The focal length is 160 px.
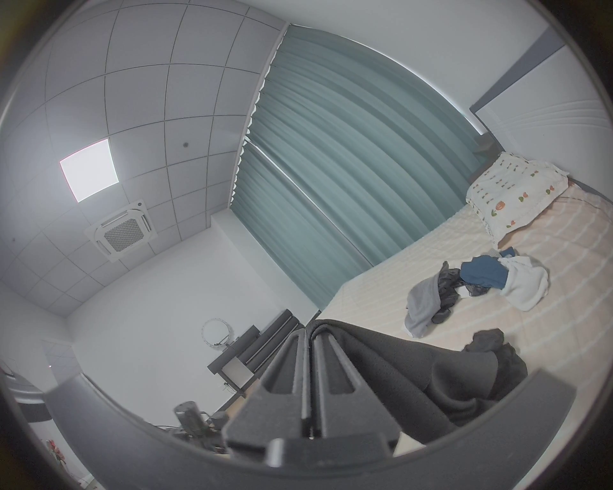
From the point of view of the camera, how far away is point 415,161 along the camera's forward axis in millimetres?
1179

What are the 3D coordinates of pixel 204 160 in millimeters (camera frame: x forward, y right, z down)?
(1998, -1469, -1224)

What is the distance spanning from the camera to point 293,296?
3.081 meters

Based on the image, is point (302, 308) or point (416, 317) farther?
point (302, 308)

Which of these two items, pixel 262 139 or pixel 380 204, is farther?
pixel 262 139

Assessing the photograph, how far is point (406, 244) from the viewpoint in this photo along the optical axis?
1582 mm

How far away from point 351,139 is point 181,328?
3.686 meters

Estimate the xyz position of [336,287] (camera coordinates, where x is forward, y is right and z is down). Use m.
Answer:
(2.561, 0.487, 0.677)

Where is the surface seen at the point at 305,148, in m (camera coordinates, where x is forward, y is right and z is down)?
(1.740, -0.008, -1.119)

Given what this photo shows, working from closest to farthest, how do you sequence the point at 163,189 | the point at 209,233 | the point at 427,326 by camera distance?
the point at 427,326, the point at 163,189, the point at 209,233

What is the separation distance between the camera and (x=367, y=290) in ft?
4.077

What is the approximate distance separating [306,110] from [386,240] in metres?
1.673

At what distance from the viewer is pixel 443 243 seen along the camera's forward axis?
817mm

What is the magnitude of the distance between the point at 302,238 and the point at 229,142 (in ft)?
5.994

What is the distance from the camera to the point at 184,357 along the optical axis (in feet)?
6.727

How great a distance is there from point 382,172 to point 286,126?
4.072 feet

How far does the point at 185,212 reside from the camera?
247.5 centimetres

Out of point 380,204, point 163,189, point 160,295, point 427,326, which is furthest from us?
point 160,295

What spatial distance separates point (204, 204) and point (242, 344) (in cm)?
251.1

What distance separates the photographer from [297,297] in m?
3.104

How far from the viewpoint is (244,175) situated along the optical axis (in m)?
2.601

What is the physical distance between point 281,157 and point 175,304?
3023 millimetres

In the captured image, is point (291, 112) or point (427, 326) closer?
point (427, 326)
